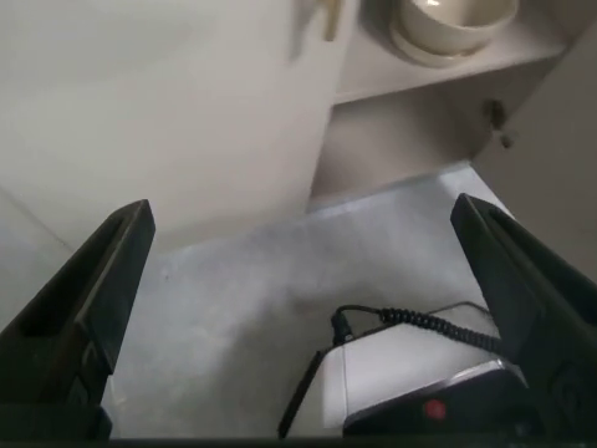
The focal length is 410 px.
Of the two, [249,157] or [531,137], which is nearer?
[249,157]

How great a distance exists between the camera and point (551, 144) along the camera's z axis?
2.341 ft

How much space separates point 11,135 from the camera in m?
0.37

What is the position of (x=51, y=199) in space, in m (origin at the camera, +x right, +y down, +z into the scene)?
(-0.306, -0.030, 0.482)

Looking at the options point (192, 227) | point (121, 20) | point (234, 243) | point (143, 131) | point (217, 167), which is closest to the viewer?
point (121, 20)

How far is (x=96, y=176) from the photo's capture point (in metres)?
0.47

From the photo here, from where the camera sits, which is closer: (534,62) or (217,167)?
(217,167)

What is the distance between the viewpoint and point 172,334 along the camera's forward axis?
0.77 metres

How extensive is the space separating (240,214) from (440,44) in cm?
40.1

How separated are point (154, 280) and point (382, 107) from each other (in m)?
0.61

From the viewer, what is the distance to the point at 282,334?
2.635 ft

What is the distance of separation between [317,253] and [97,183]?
50.3 cm

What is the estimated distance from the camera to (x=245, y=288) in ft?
2.71

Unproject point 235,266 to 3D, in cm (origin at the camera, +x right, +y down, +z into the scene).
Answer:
(-13.2, 9.0, 84.0)

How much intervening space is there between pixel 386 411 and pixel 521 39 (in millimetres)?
578

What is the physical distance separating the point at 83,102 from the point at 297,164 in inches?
12.46

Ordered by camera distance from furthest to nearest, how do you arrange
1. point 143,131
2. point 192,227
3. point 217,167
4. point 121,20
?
point 192,227 > point 217,167 > point 143,131 > point 121,20

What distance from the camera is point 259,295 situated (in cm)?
82.6

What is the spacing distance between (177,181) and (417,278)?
0.57 m

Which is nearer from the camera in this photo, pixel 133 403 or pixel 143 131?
pixel 143 131

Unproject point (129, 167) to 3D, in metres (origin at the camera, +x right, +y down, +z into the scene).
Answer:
(-0.204, -0.068, 0.478)

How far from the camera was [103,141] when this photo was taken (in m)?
0.42

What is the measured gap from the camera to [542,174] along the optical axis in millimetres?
748
